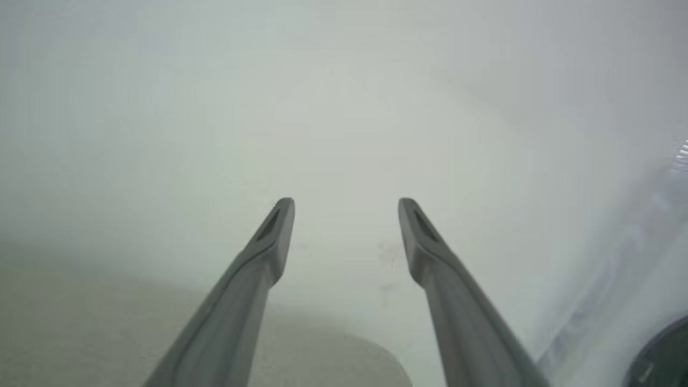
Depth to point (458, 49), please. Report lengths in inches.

Roughly 18.1 in from the viewpoint.

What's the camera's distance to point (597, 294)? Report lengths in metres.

Looks like 0.585 m.

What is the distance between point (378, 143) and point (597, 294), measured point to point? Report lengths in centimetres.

About 63.4 cm, straight-line.

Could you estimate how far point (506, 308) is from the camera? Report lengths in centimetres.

Roughly 64.0 cm.

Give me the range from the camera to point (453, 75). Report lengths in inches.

Roughly 18.6 in.

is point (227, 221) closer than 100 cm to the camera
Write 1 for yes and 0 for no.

1

